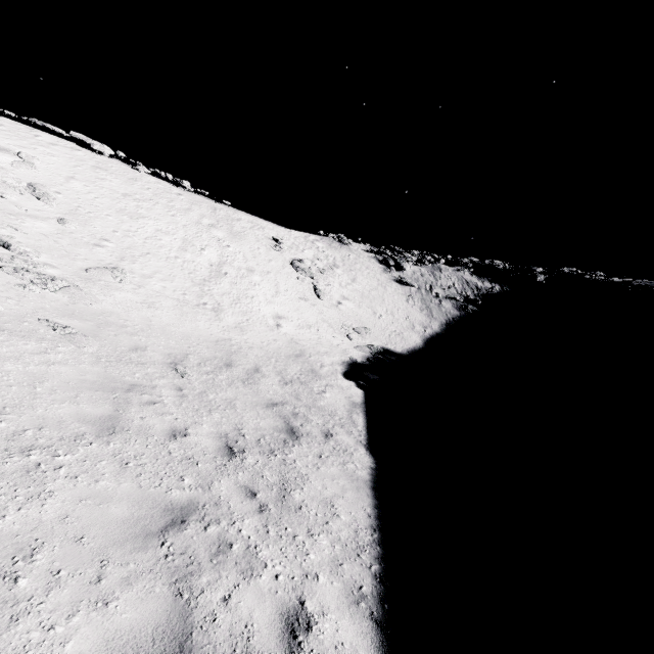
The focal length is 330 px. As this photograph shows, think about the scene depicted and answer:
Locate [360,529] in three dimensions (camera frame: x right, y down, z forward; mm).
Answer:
(549, 3351, 5402)

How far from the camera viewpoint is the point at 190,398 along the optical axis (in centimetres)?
840

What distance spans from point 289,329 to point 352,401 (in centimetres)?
727

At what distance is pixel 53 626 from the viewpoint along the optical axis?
2.67m

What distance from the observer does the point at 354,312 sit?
26281 mm

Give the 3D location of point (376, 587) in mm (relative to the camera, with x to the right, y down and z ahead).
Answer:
(649, 3405, 4281)

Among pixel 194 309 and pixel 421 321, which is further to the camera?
pixel 421 321

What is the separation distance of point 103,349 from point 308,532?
7.25m

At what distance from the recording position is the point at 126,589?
3.18 m

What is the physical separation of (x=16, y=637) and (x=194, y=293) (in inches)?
611

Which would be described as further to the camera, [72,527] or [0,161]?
[0,161]

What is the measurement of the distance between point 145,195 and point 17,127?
25.6 ft

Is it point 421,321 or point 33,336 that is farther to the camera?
point 421,321

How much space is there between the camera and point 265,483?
596 cm

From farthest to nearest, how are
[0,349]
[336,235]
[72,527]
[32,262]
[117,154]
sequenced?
[336,235] > [117,154] > [32,262] > [0,349] > [72,527]

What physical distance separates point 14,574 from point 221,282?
59.4ft

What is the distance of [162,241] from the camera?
64.8 feet

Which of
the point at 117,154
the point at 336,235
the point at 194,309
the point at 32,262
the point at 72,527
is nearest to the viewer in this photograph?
the point at 72,527

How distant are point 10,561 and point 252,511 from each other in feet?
9.08

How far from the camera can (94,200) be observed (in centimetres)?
1848

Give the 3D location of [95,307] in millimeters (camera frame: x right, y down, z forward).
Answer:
(-7537, -649, 10648)

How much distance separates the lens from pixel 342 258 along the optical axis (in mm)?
35562

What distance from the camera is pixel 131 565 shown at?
344 cm
